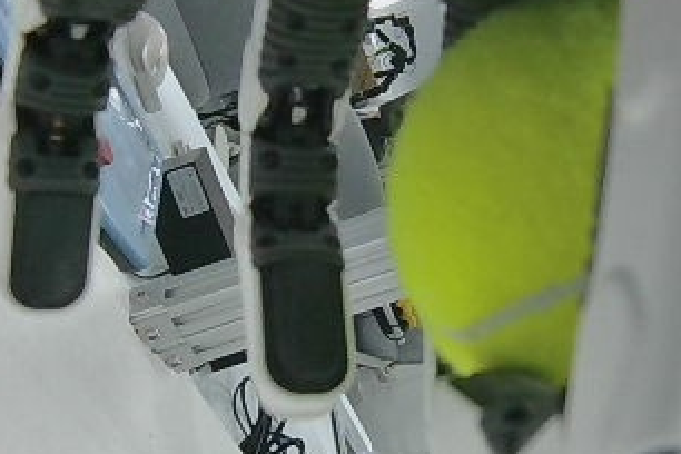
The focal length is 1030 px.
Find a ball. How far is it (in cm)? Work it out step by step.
Location: (530, 201)
Edge pixels: (469, 373), (516, 3)
Size in pixels = √((516 − 469)² + (373 − 3)²) = 373 px
True size ≈ 3.9 cm
Depth = focal length × true size ÷ size in pixels = 1030 × 3.9 ÷ 373 = 10.8 cm
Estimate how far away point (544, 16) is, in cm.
10.4
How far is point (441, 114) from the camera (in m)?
0.11
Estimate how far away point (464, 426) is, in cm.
10.7
